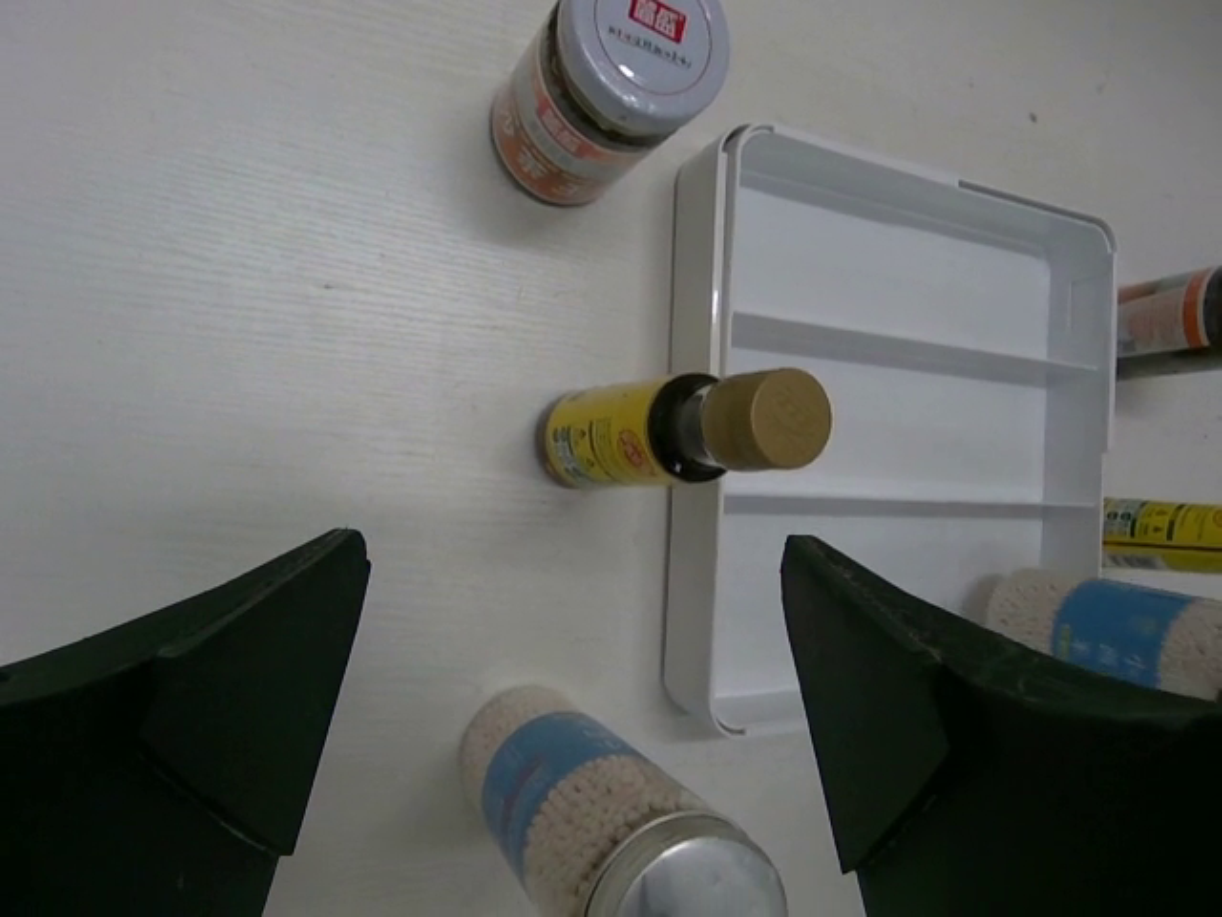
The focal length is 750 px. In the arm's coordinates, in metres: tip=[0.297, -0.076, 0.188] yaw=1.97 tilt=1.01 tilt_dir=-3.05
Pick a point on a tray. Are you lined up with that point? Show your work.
Tray: pixel (896, 287)
Spot straight below the gripper: (403, 527)
Error right in the image ≈ 0.260 m
Error up in the image ≈ 0.129 m
Image right, in the arm's axes = (cos(yaw), sin(yaw)) = (cos(1.97), sin(1.97)) = (-0.389, 0.921)
Image up, in the arm's axes = (-sin(yaw), cos(yaw)) = (-0.921, -0.389)
Move = error right * image right + error up * image up = 0.260 * (-0.389, 0.921) + 0.129 * (-0.921, -0.389) = (-0.220, 0.189) m
New position = tip + move = (0.297, -0.076) + (-0.220, 0.189) = (0.077, 0.113) m
Length of the move = sqrt((-0.220)^2 + 0.189^2) = 0.290 m
Lined up (within 0.02 m)? 0.290 >= 0.02, so no
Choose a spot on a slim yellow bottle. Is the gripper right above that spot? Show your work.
Slim yellow bottle: pixel (611, 434)
Spot straight below the gripper: (403, 527)
Error right in the image ≈ 0.058 m
Error up in the image ≈ 0.034 m
Image right, in the arm's axes = (cos(yaw), sin(yaw)) = (cos(1.97), sin(1.97)) = (-0.389, 0.921)
Image up, in the arm's axes = (-sin(yaw), cos(yaw)) = (-0.921, -0.389)
Move = error right * image right + error up * image up = 0.058 * (-0.389, 0.921) + 0.034 * (-0.921, -0.389) = (-0.054, 0.040) m
New position = tip + move = (0.297, -0.076) + (-0.054, 0.040) = (0.243, -0.036) m
Length of the move = sqrt((-0.054)^2 + 0.040^2) = 0.067 m
Lined up (within 0.02 m)? 0.067 >= 0.02, so no
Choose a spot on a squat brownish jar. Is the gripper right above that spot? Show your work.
Squat brownish jar: pixel (608, 86)
Spot straight below the gripper: (403, 527)
Error right in the image ≈ 0.044 m
Error up in the image ≈ 0.145 m
Image right, in the arm's axes = (cos(yaw), sin(yaw)) = (cos(1.97), sin(1.97)) = (-0.389, 0.921)
Image up, in the arm's axes = (-sin(yaw), cos(yaw)) = (-0.921, -0.389)
Move = error right * image right + error up * image up = 0.044 * (-0.389, 0.921) + 0.145 * (-0.921, -0.389) = (-0.151, -0.016) m
New position = tip + move = (0.297, -0.076) + (-0.151, -0.016) = (0.146, -0.092) m
Length of the move = sqrt((-0.151)^2 + (-0.016)^2) = 0.152 m
Lined up (within 0.02 m)? 0.152 >= 0.02, so no
